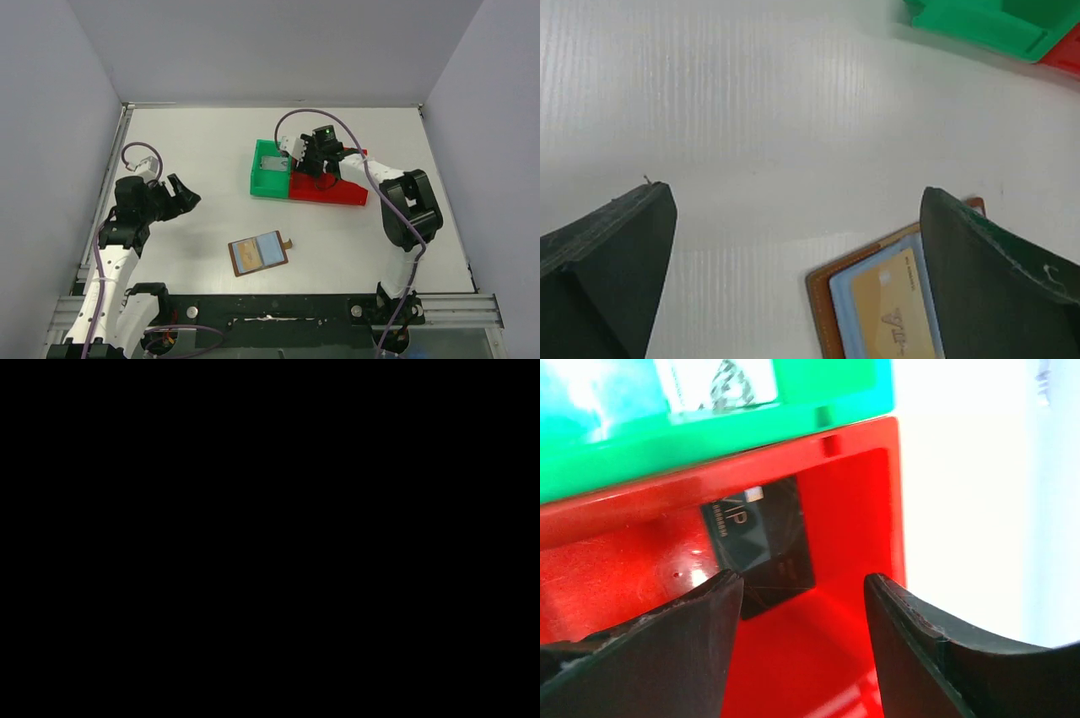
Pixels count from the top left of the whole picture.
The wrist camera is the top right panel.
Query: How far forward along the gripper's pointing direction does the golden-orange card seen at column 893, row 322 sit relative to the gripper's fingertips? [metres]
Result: approximately 0.042 m
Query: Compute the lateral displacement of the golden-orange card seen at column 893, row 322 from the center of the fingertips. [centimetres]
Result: right by 5.9 cm
